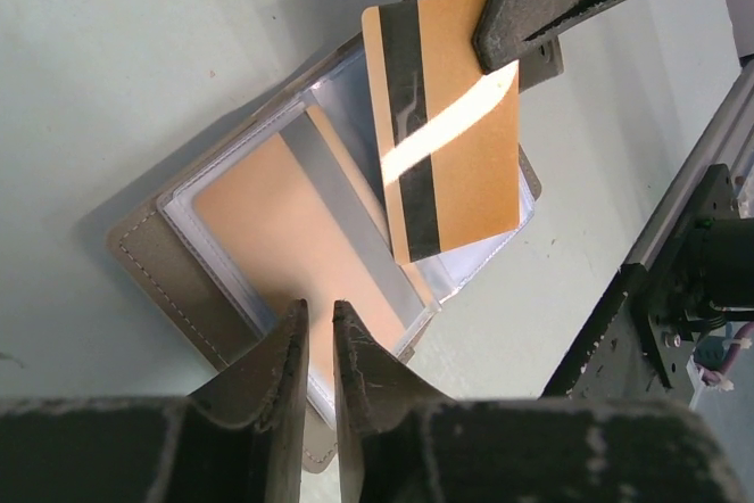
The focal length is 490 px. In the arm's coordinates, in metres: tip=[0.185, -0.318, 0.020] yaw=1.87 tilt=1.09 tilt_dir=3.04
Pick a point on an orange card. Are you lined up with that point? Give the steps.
Orange card: pixel (283, 222)
Going straight down, the gripper lands at: (292, 310)
Error right in the image: about -0.010 m
Error up in the image: about 0.027 m
Image right, in the arm's axes = (cos(yaw), sin(yaw)) = (cos(1.87), sin(1.87)) = (-0.295, 0.956)
Image up, in the arm's axes = (-sin(yaw), cos(yaw)) = (-0.956, -0.295)
Move = error right * image right + error up * image up = -0.010 * (-0.295, 0.956) + 0.027 * (-0.956, -0.295) = (-0.023, -0.018) m
Goal = tip + move = (0.185, -0.318) + (-0.023, -0.018) = (0.162, -0.336) m
Distance to move = sqrt((-0.023)^2 + (-0.018)^2) = 0.029 m
Lined up (within 0.02 m)? 0.029 >= 0.02, so no
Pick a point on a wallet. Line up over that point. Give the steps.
Wallet: pixel (164, 263)
Going straight down, the gripper lands at: (292, 310)
Error right in the image: about -0.046 m
Error up in the image: about 0.014 m
Image right, in the arm's axes = (cos(yaw), sin(yaw)) = (cos(1.87), sin(1.87)) = (-0.295, 0.956)
Image up, in the arm's axes = (-sin(yaw), cos(yaw)) = (-0.956, -0.295)
Move = error right * image right + error up * image up = -0.046 * (-0.295, 0.956) + 0.014 * (-0.956, -0.295) = (0.000, -0.048) m
Goal = tip + move = (0.185, -0.318) + (0.000, -0.048) = (0.185, -0.366) m
Distance to move = sqrt(0.000^2 + (-0.048)^2) = 0.048 m
Already lined up (within 0.02 m)? 0.048 >= 0.02, so no
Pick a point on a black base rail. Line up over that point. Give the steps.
Black base rail: pixel (676, 274)
Going straight down, the gripper lands at: (292, 310)
Error right in the image: about 0.290 m
Error up in the image: about 0.014 m
Image right, in the arm's axes = (cos(yaw), sin(yaw)) = (cos(1.87), sin(1.87)) = (-0.295, 0.956)
Image up, in the arm's axes = (-sin(yaw), cos(yaw)) = (-0.956, -0.295)
Move = error right * image right + error up * image up = 0.290 * (-0.295, 0.956) + 0.014 * (-0.956, -0.295) = (-0.099, 0.273) m
Goal = tip + move = (0.185, -0.318) + (-0.099, 0.273) = (0.086, -0.045) m
Distance to move = sqrt((-0.099)^2 + 0.273^2) = 0.290 m
Already lined up (within 0.02 m)? 0.290 >= 0.02, so no
